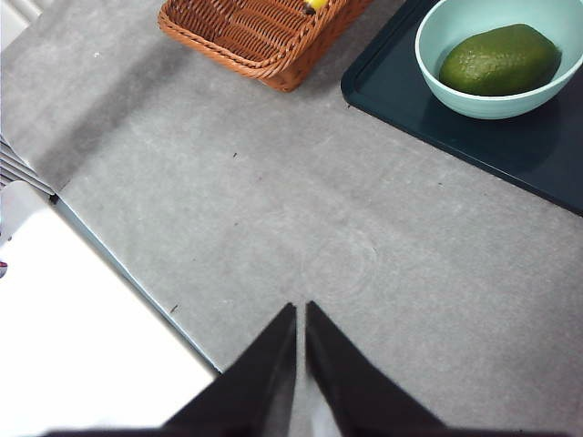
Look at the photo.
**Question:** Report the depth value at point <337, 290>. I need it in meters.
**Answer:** 0.322 m from the camera.

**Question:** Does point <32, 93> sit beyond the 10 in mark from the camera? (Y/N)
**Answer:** Y.

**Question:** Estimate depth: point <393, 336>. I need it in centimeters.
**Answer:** It's about 29.7 cm away.

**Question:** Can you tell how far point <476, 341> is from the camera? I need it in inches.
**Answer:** Point <476, 341> sits about 11.0 in away.

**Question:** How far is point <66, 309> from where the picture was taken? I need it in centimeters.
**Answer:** Somewhere near 39.4 cm.

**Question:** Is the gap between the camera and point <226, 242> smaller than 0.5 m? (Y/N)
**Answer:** Y.

